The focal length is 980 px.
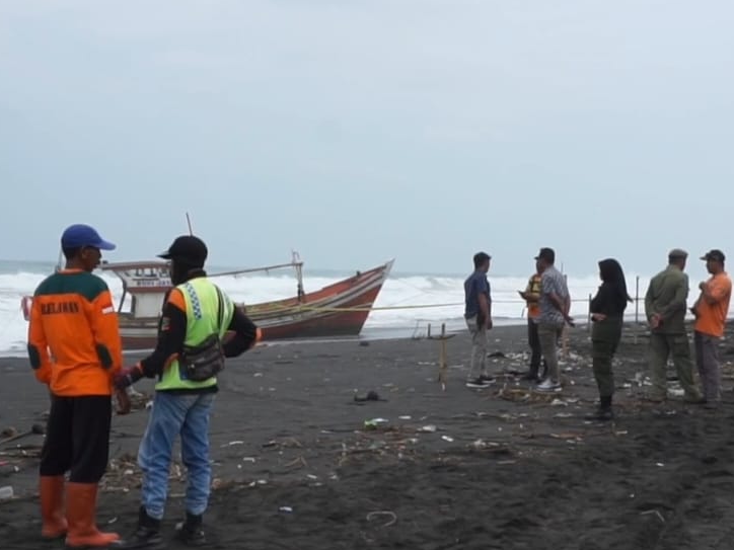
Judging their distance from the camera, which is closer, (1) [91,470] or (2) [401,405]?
(1) [91,470]

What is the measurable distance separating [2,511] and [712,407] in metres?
7.66

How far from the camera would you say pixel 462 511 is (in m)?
6.44

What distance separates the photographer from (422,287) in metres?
58.9

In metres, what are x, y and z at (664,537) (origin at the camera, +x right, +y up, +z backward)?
(1.81, -1.59, -5.76)

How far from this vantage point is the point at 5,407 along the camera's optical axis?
11902 millimetres

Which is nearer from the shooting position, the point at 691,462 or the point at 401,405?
the point at 691,462

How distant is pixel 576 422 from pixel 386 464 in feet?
9.44

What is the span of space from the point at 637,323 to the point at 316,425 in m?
18.7

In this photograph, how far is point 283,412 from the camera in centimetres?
1121

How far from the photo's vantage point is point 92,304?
5506 mm

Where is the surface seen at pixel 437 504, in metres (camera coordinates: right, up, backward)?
(0.48, -1.58, -6.59)

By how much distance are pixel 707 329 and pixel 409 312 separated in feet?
110

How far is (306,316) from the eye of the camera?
2606cm

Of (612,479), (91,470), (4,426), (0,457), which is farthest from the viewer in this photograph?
(4,426)

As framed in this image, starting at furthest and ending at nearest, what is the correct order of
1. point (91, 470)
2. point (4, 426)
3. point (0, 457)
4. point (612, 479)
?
1. point (4, 426)
2. point (0, 457)
3. point (612, 479)
4. point (91, 470)

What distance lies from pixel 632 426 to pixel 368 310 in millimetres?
15814

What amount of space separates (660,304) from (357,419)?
11.9 feet

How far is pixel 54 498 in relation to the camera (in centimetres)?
573

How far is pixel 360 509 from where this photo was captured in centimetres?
646

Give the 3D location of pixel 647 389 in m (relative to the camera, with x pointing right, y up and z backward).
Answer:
(3.69, -1.51, -12.61)

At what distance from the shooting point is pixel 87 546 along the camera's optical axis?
5.57 m

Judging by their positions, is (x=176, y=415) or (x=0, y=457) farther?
(x=0, y=457)
